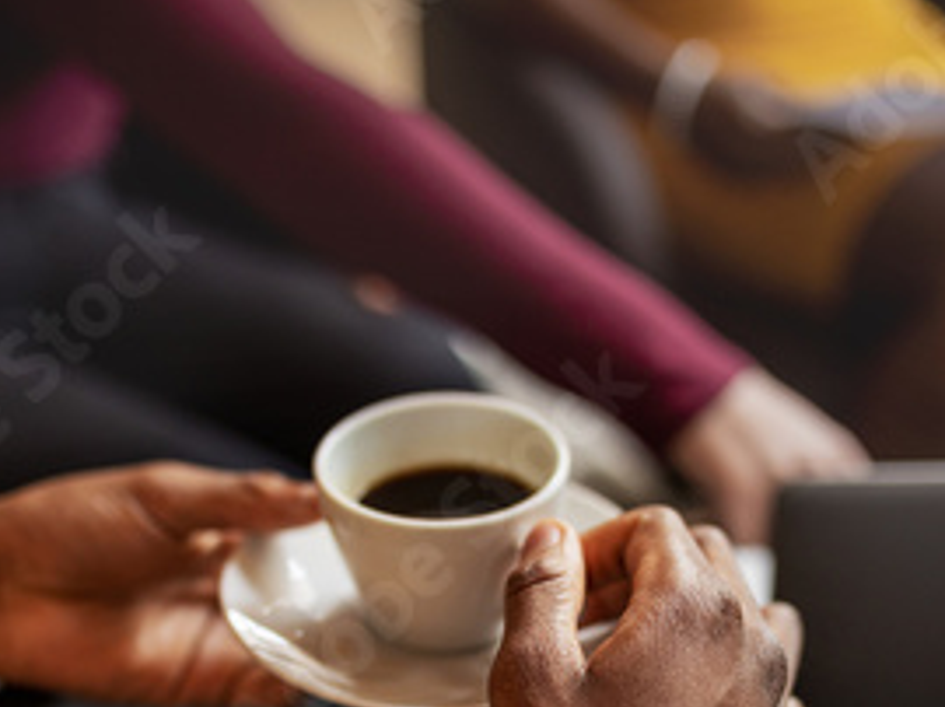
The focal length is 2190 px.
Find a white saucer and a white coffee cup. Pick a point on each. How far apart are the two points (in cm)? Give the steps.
White saucer: at (334, 631), depth ≈ 73.4 cm
White coffee cup: at (435, 551), depth ≈ 69.0 cm
Gap in the image plane ≈ 4.4 cm
Depth gap = 73.4 - 69.0 = 4.4 cm
Straight-line distance = √(gap in the image plane² + depth gap²) = √(4.4² + 4.4²) = 6.2 cm
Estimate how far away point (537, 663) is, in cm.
61.3
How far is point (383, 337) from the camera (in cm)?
103.0
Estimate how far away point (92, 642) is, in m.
0.805
